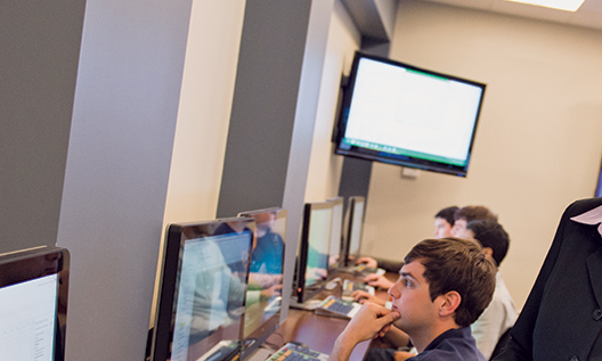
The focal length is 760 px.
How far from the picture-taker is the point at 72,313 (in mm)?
1300

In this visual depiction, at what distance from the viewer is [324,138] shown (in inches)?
185

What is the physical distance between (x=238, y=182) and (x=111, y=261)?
4.93 ft

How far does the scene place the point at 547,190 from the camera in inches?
223

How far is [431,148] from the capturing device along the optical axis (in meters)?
4.74

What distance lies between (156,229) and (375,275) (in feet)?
10.1

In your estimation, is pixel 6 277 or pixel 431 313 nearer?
pixel 6 277

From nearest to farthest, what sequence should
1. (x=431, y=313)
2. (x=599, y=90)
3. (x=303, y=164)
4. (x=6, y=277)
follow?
1. (x=6, y=277)
2. (x=431, y=313)
3. (x=303, y=164)
4. (x=599, y=90)

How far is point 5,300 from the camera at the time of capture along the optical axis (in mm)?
911

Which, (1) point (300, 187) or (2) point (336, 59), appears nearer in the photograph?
(1) point (300, 187)

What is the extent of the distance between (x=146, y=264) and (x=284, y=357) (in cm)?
101

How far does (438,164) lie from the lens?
4753 millimetres

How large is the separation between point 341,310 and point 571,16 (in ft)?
10.3

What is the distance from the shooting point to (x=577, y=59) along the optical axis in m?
5.64

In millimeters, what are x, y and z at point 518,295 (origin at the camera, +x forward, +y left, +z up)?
(5849, -1740, -917)

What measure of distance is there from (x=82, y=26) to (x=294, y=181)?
188 centimetres

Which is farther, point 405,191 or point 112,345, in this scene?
point 405,191

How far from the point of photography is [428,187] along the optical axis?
19.0ft

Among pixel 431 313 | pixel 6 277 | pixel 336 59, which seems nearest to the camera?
pixel 6 277

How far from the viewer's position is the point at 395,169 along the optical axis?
5.83 m

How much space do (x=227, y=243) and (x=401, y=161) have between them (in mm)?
2846

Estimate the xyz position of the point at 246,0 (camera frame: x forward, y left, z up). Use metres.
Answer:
(2.92, 0.18, 0.64)

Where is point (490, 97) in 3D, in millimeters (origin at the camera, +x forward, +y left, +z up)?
(5771, -1460, 641)
